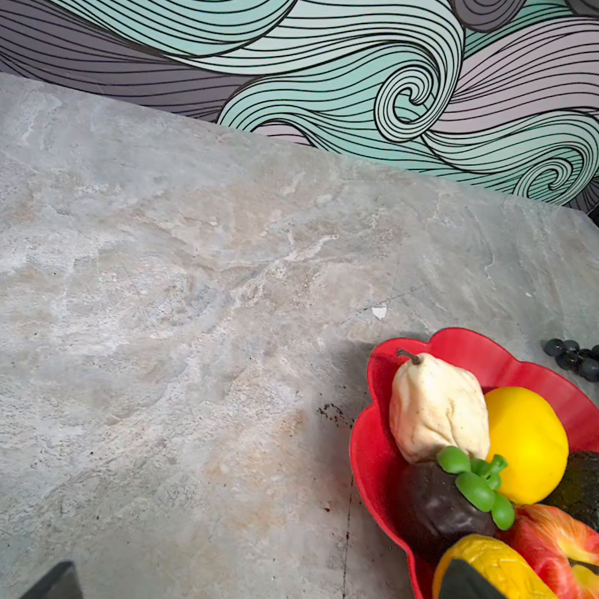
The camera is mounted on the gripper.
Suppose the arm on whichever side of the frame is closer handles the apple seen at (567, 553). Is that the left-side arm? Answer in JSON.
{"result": "no"}
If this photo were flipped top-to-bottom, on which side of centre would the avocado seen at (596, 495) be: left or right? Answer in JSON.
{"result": "right"}
